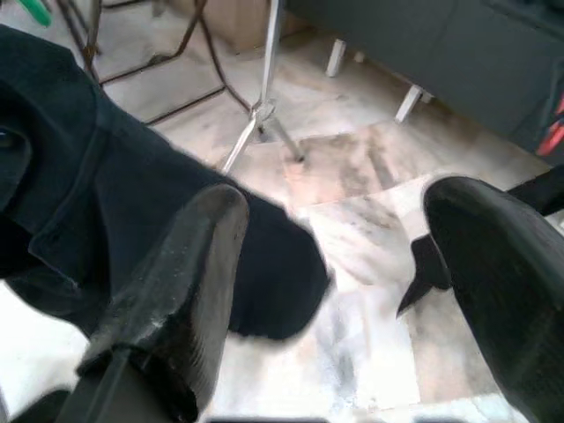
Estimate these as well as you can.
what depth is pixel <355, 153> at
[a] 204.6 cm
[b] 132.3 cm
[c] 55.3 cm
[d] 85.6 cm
[b] 132.3 cm
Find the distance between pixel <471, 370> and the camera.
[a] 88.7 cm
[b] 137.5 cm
[a] 88.7 cm
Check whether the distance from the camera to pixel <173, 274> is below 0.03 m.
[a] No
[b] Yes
[a] No
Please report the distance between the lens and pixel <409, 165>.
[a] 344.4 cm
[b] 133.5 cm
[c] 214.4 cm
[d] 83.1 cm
[b] 133.5 cm
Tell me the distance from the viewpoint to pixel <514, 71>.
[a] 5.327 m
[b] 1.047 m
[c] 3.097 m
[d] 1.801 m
[b] 1.047 m
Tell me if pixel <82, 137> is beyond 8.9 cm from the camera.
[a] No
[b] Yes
[b] Yes
